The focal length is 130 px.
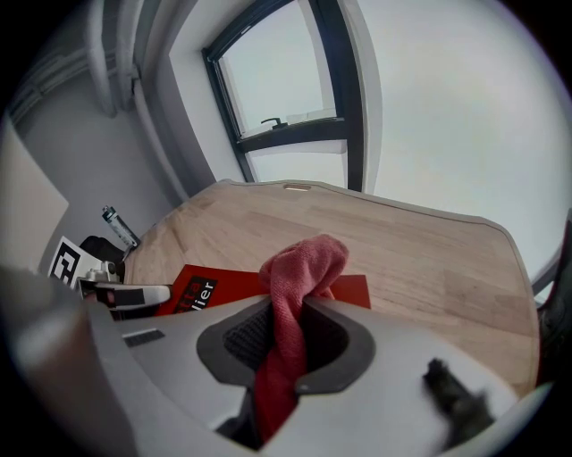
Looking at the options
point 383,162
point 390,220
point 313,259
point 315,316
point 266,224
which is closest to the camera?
point 315,316

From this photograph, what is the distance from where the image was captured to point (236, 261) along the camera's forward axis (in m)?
0.255

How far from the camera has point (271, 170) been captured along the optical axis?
103.4 centimetres

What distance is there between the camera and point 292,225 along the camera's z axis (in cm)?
30.3

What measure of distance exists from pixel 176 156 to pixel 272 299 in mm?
1761

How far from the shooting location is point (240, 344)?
5.6 cm

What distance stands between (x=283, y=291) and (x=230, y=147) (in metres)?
1.206

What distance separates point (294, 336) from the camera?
0.077 meters

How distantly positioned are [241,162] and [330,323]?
4.067ft

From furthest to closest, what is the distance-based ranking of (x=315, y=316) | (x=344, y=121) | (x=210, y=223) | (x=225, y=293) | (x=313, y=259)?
(x=344, y=121), (x=210, y=223), (x=225, y=293), (x=313, y=259), (x=315, y=316)

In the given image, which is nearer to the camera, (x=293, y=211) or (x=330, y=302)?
(x=330, y=302)

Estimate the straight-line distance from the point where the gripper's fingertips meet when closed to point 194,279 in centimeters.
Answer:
13.4

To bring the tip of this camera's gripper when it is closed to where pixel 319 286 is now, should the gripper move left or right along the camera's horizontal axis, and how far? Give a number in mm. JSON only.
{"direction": "right", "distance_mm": 32}

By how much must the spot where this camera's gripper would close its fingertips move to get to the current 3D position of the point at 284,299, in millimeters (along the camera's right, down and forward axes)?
(4, -3, -20)

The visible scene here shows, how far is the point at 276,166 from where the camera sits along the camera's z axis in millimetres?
967

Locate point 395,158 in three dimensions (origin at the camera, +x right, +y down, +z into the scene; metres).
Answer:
(0.508, -0.325, 0.502)

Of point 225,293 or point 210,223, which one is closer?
point 225,293

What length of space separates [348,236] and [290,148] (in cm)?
76.0

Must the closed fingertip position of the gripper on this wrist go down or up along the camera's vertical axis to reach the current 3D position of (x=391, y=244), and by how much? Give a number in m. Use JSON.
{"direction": "up", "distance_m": 0.022}

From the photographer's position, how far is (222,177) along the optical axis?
0.982 metres

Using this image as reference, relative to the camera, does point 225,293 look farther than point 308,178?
No

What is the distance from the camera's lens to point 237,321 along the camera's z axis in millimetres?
59

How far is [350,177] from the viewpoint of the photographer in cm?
61.9

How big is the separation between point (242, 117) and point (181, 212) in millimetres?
845

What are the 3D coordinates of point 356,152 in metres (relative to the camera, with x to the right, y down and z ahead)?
(0.304, -0.336, 0.526)

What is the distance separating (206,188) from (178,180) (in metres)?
0.768

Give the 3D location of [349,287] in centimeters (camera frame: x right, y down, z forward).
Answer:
(5.6, 5.6, 11.2)
